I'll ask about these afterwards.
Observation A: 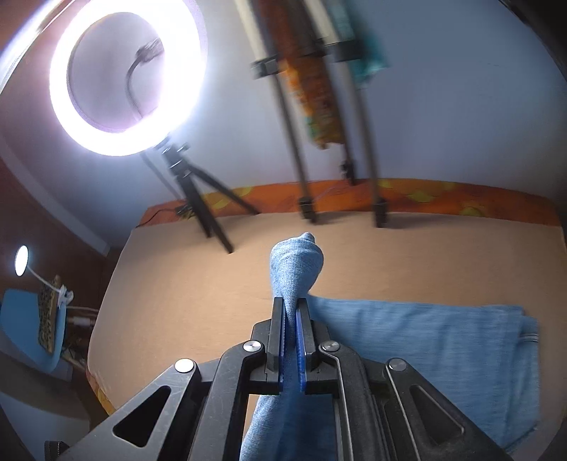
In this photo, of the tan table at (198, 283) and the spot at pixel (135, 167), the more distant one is the spot at pixel (135, 167).
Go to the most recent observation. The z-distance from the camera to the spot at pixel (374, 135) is 11.9 inches.
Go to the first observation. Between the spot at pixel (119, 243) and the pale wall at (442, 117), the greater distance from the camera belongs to the spot at pixel (119, 243).
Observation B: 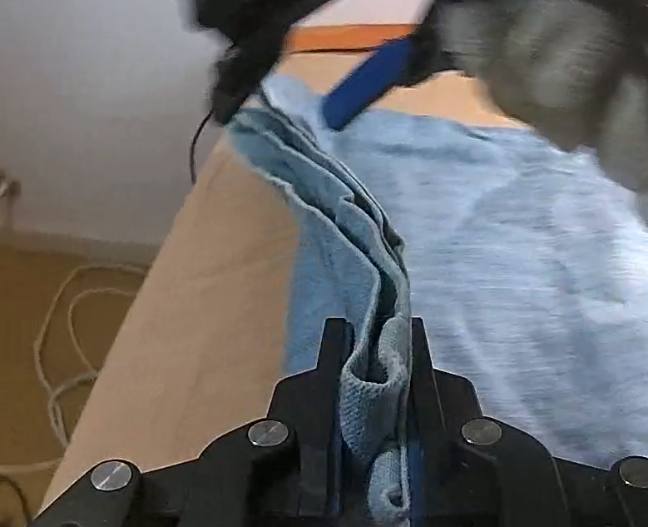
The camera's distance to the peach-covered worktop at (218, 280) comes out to 9.2 inches.
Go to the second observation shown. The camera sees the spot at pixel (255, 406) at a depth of 7.4 inches.
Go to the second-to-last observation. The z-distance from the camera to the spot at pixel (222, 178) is 19.0 inches.
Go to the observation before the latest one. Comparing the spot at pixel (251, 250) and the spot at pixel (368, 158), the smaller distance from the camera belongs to the spot at pixel (368, 158).
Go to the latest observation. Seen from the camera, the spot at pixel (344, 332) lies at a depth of 4.4 inches.
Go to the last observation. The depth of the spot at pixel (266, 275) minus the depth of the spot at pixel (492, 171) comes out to -1.5 inches.
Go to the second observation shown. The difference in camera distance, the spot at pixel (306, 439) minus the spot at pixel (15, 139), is -22.6 inches.
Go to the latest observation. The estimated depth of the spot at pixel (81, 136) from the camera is 25.1 inches.
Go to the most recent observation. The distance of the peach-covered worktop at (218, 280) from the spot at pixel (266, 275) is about 0.9 inches.
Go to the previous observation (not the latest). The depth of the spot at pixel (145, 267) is 19.1 inches.
